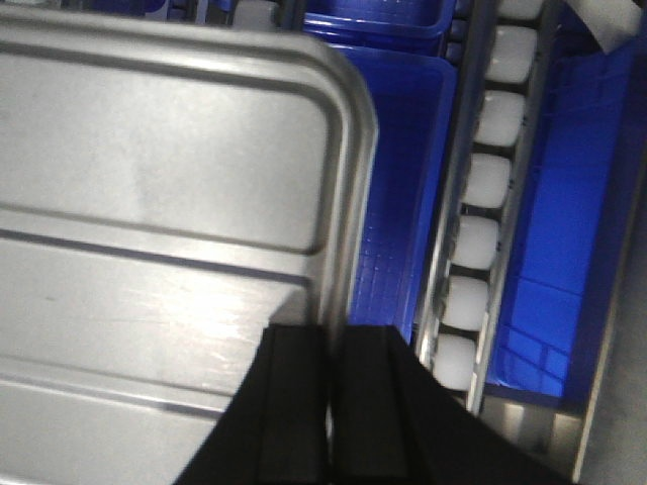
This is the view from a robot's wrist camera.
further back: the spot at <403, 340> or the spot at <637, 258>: The spot at <637, 258>.
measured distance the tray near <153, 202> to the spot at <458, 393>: 21 centimeters.
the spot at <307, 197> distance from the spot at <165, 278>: 4 centimeters.
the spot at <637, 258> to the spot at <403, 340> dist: 20 centimeters.
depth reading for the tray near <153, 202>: 12 centimeters.
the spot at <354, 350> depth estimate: 10 centimeters.
